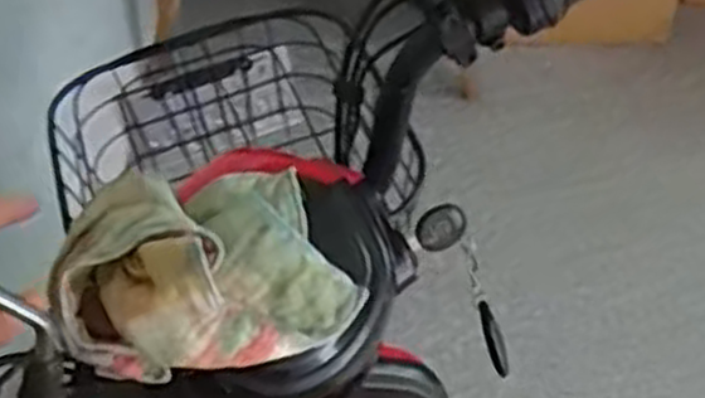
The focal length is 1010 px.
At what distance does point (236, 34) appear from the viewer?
1041 mm

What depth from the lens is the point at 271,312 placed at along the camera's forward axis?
0.57m

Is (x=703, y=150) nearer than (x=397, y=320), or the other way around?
(x=397, y=320)

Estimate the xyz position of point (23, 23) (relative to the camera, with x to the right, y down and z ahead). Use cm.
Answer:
(-43.6, -23.2, 131.9)

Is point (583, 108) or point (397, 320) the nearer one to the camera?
point (397, 320)

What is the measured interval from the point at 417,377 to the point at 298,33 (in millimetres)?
399

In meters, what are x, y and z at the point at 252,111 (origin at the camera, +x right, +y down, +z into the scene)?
(-0.112, -0.098, 1.120)

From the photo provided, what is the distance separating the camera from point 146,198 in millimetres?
567

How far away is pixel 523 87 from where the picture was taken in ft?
6.62

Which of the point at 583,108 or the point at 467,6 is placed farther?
the point at 583,108

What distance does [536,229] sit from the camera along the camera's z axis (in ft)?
5.95

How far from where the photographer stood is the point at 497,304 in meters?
1.66

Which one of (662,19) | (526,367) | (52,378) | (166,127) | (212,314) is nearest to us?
(52,378)

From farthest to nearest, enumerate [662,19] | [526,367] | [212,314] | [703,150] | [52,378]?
[662,19], [703,150], [526,367], [212,314], [52,378]

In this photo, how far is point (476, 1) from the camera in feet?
1.91

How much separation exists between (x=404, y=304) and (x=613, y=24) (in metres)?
0.85

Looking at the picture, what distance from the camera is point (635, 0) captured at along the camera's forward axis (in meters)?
2.14

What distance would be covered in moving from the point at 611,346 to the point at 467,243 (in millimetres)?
286

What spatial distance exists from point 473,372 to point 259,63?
0.72 m

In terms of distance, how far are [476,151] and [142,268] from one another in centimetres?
138.3

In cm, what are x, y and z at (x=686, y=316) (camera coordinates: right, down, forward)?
(55.3, 19.5, 169.3)

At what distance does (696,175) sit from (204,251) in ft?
5.02

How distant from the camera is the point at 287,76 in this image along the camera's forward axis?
3.637ft
